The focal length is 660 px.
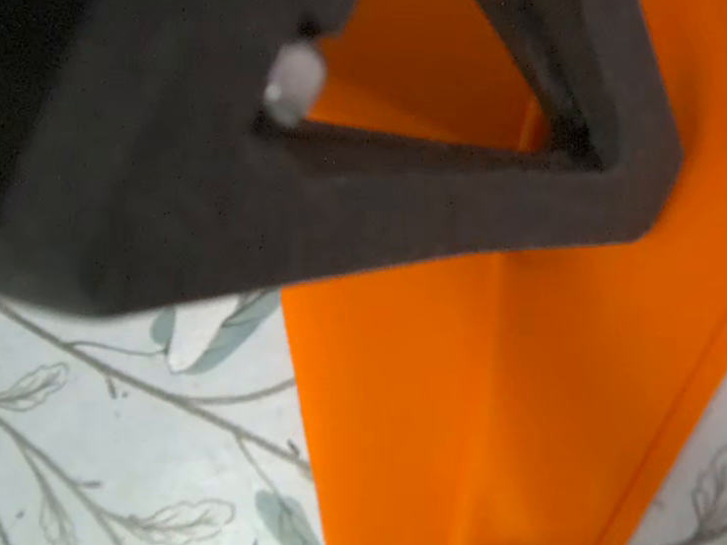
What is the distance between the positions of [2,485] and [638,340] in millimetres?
110

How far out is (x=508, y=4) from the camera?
80mm

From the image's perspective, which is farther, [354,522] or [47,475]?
[47,475]

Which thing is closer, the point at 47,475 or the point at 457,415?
the point at 457,415

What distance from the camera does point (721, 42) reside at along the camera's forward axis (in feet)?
0.311

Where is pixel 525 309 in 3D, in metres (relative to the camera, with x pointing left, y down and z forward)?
(-0.026, 0.005, 0.102)

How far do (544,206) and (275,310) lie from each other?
0.055 meters

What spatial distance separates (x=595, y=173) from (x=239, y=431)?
0.231 ft

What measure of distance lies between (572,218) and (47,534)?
0.101 m

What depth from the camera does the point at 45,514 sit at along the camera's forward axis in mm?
125

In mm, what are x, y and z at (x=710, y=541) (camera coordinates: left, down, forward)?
(-51, 37, 90)

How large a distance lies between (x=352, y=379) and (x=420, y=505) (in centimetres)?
2.1

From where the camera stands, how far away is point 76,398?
4.96 inches

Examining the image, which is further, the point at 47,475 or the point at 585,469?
the point at 47,475

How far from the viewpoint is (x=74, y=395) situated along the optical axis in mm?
126

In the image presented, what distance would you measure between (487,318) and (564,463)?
0.078ft

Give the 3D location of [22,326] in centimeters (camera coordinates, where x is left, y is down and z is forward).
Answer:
(5.9, 0.9, 13.1)

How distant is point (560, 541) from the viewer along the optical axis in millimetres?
95

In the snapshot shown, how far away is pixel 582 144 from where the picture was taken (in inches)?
3.44

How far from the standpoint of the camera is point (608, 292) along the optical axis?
97 millimetres

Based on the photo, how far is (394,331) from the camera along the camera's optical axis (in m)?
0.108
